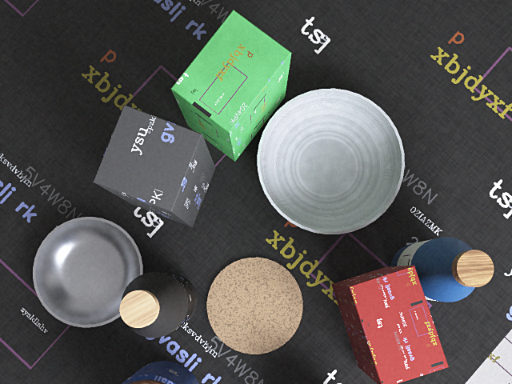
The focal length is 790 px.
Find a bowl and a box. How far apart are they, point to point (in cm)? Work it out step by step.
Bowl: pixel (330, 161), depth ≈ 87.4 cm
Box: pixel (390, 325), depth ≈ 69.3 cm
Difference in the image plane ≈ 15.5 cm
Depth difference = 87.4 − 69.3 = 18.1 cm
Straight-line distance = √(difference in the image plane² + depth difference²) = √(15.5² + 18.1²) = 23.8 cm
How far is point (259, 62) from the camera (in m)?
0.707
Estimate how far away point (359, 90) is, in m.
0.886
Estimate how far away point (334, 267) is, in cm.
86.5
